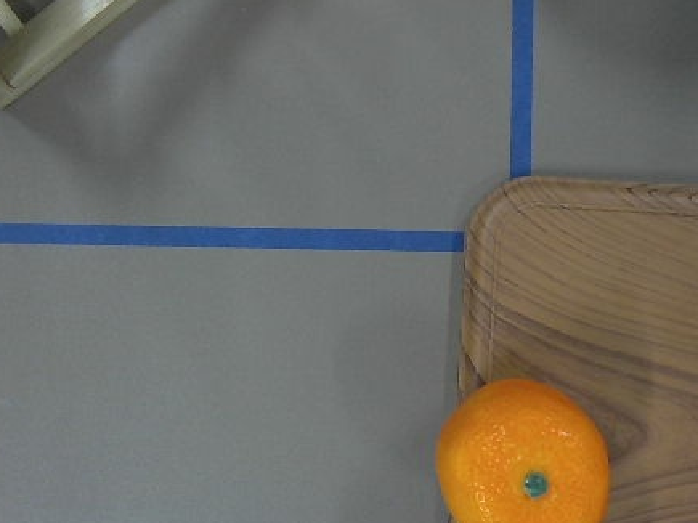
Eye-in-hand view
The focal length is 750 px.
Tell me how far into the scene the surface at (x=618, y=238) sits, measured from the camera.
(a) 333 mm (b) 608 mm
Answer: a
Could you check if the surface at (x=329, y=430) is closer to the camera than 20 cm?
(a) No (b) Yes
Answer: a
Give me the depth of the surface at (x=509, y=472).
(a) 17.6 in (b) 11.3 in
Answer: b
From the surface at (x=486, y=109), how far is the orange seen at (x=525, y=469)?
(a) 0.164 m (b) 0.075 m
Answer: a
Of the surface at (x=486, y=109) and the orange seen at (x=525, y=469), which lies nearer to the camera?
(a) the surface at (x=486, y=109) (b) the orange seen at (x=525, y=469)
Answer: b
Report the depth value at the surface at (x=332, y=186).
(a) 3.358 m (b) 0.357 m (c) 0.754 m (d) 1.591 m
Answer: b
